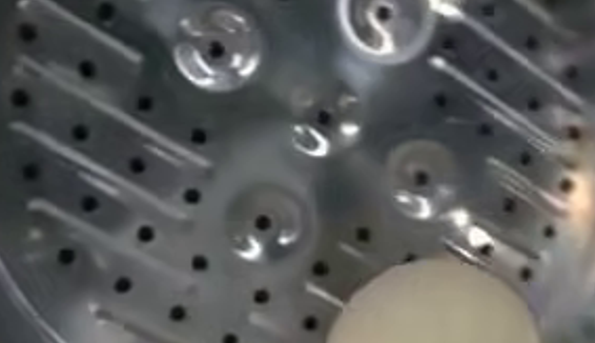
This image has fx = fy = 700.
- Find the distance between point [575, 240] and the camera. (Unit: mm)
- 310 mm
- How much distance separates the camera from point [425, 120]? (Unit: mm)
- 308 mm
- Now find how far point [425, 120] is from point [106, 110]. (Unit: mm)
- 132 mm
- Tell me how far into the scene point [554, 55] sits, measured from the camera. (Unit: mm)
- 312 mm
